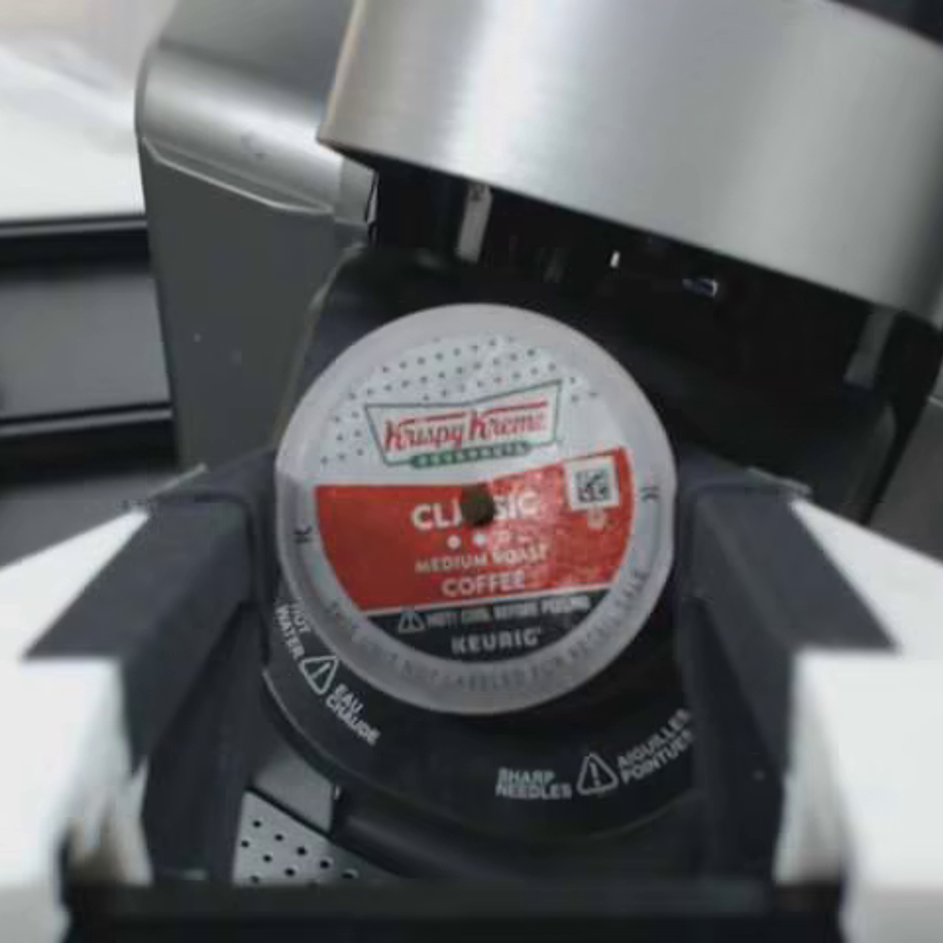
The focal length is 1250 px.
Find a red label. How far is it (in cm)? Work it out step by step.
Location: (403, 551)
Opposite edges: (326, 553), (630, 516)
Span in the image = √((630 - 326)² + (553 - 516)²) = 306 px
Real span ≈ 2.9 cm
Distance = focal length × real span / span in the image = 1250 × 2.9 / 306 = 11.8 cm
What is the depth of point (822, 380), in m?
0.204
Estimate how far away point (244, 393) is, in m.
0.299
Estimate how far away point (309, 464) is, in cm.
11.9
